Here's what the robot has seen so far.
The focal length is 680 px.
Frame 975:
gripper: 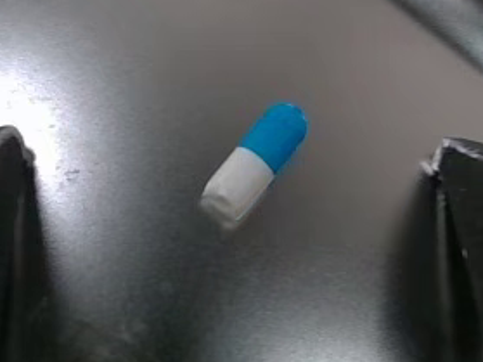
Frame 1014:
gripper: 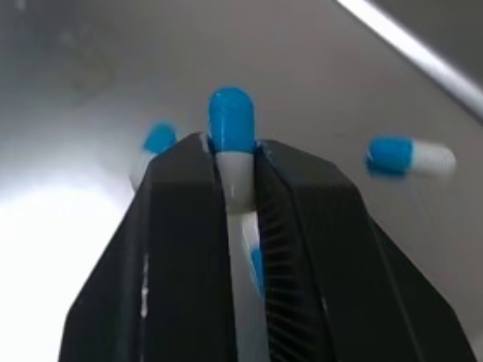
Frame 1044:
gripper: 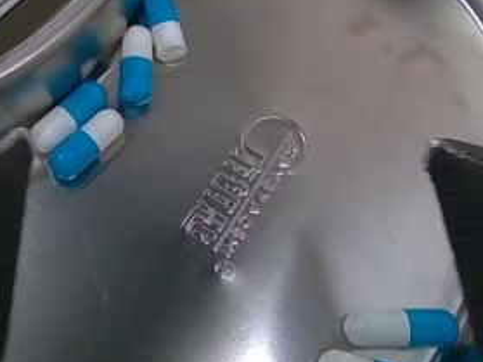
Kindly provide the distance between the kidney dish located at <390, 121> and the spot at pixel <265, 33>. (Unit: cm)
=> around 3.8cm
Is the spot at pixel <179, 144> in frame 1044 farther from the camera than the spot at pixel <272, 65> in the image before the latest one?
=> nope
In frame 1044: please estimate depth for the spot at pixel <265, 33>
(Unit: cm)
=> around 17.1cm
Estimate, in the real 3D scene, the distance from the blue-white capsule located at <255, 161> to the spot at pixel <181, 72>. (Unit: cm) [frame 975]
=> around 2.1cm
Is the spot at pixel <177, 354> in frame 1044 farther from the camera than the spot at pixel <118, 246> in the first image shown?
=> yep
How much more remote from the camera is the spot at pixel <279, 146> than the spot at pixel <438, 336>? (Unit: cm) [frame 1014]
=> around 3.1cm
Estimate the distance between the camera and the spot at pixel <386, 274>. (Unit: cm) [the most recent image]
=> around 15.3cm
